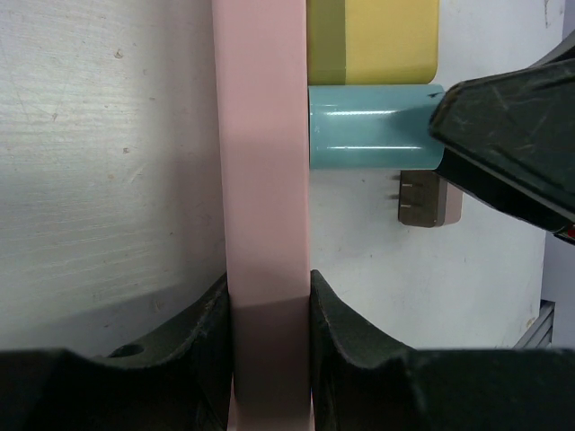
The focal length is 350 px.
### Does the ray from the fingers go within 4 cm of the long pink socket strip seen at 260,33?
Nope.

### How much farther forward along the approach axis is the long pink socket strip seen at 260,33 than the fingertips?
Approx. 23 mm.

